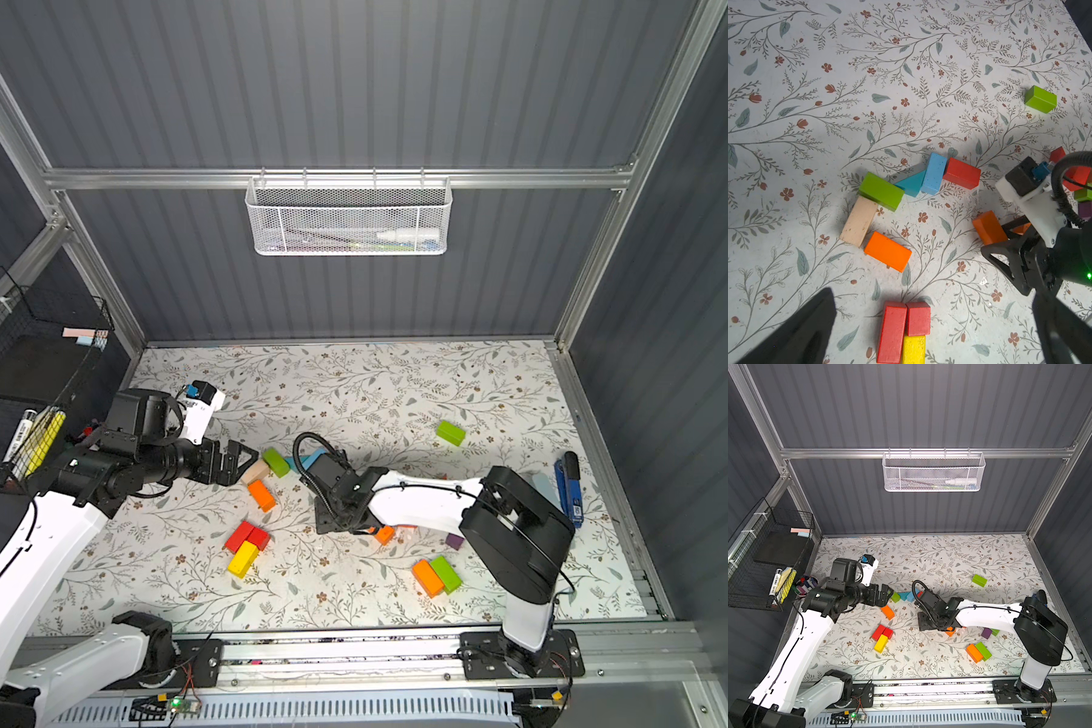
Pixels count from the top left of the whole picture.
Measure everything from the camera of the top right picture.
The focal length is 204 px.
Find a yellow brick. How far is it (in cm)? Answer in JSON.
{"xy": [914, 350], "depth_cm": 25.1}
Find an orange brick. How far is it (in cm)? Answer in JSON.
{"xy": [887, 250], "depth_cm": 27.3}
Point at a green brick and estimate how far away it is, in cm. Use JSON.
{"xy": [881, 191], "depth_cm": 29.1}
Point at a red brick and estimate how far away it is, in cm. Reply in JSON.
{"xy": [961, 173], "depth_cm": 33.5}
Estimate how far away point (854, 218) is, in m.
0.273
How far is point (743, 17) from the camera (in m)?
0.332
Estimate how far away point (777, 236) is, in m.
0.268
